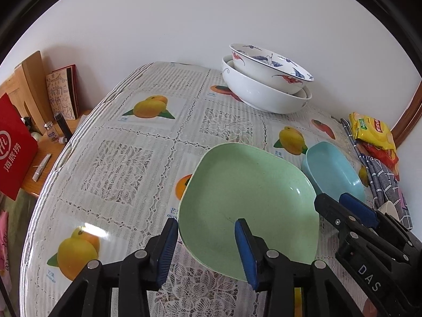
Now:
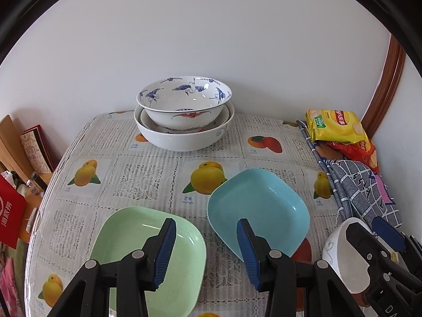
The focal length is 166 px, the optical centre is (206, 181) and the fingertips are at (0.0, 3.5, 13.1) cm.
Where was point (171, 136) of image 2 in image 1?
[272, 91]
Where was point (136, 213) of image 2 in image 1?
[239, 152]
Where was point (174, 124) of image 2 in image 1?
[270, 83]
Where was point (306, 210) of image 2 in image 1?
[362, 187]
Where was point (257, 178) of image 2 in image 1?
[329, 152]
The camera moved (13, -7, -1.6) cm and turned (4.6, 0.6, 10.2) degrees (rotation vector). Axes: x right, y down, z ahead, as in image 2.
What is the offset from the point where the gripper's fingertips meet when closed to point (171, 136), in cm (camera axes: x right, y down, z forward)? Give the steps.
In image 1: (272, 91)
Lens distortion: too large to triangulate
Estimated depth ≈ 24.4 cm
Right of the camera ≈ -5.4 cm
Down from the camera ≈ -6.8 cm
Offset = (right, down, depth) - fingertips = (-5.4, -6.8, 24.4) - (0.0, 3.5, 13.1) = (-5.4, -10.3, 11.3) cm
Between the fingers? no
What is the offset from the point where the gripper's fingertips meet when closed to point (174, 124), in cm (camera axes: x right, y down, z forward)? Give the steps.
In image 1: (270, 83)
Lens distortion: too large to triangulate
Estimated depth ≈ 25.4 cm
Right of the camera ≈ -5.2 cm
Down from the camera ≈ -9.1 cm
Offset = (right, down, depth) - fingertips = (-5.2, -9.1, 25.4) - (0.0, 3.5, 13.1) = (-5.2, -12.6, 12.3) cm
Between the fingers? no
